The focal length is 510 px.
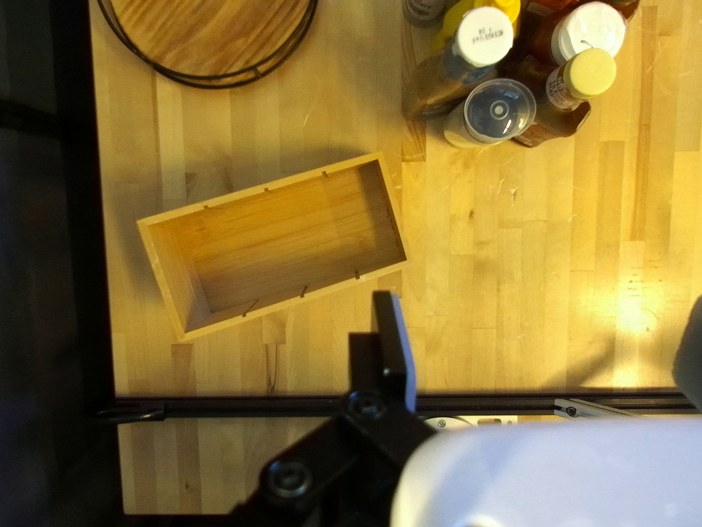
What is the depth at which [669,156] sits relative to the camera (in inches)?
23.78

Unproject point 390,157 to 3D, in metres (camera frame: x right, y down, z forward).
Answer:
(0.046, -0.123, 0.600)

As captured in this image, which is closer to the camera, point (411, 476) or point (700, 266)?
point (411, 476)

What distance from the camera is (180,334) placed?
49.9 cm

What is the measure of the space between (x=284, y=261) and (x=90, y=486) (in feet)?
1.726

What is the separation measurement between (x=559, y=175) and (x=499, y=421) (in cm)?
29.6

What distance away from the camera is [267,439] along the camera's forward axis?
2.082 ft

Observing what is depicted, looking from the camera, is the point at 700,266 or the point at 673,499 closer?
the point at 673,499

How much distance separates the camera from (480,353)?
0.624 metres

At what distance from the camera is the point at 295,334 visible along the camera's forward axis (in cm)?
62.0

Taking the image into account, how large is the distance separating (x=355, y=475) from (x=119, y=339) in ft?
1.949

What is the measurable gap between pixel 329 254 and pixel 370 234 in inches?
2.12

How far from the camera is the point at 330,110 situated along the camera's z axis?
593mm

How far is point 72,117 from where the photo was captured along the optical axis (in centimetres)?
80.8

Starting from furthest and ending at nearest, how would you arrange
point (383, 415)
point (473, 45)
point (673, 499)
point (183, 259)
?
point (183, 259), point (473, 45), point (383, 415), point (673, 499)

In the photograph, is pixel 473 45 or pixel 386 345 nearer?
pixel 386 345

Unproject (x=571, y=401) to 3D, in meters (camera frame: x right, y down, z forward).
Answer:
(0.260, 0.164, 0.613)

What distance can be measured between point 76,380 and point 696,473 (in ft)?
2.824

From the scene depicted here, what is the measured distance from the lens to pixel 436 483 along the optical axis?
0.072 metres

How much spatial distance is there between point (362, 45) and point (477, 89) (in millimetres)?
182

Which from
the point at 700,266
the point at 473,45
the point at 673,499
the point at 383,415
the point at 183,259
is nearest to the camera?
the point at 673,499

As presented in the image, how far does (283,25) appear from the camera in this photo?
0.559 metres

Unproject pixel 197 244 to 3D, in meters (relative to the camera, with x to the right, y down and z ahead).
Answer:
(-0.181, -0.023, 0.595)
